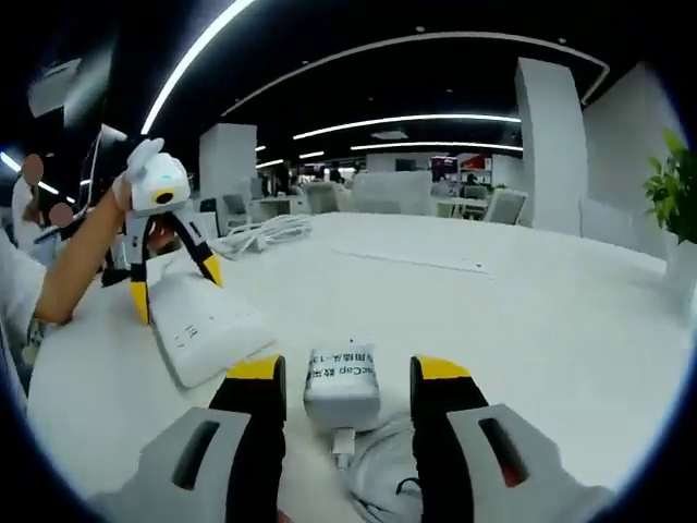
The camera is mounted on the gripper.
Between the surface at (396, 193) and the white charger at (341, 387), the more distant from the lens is the surface at (396, 193).
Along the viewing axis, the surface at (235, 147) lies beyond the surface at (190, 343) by 3735 mm.
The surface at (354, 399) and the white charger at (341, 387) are 8 mm apart.
